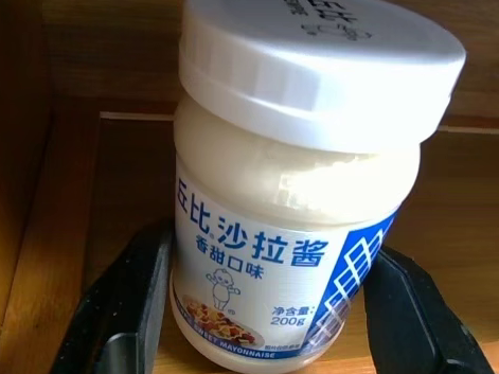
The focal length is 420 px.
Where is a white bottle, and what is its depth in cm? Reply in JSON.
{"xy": [319, 85], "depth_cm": 6.0}
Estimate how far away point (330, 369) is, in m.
0.117
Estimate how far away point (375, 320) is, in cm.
10.2
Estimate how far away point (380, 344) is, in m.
0.096
